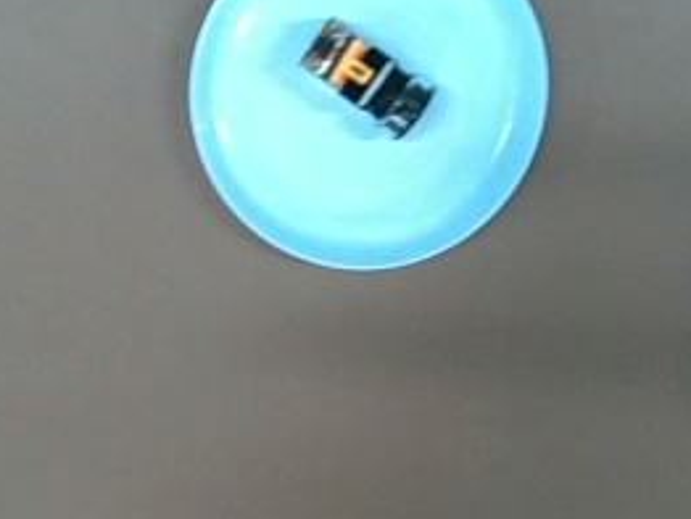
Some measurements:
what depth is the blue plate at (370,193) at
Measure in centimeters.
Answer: It's 56.8 centimeters away.
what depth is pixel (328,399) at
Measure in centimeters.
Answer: It's 59.6 centimeters away.
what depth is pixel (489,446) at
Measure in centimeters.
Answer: It's 60.9 centimeters away.
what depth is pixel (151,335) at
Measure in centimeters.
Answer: It's 58.1 centimeters away.
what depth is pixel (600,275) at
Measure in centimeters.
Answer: It's 59.3 centimeters away.
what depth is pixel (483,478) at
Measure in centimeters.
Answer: It's 61.3 centimeters away.
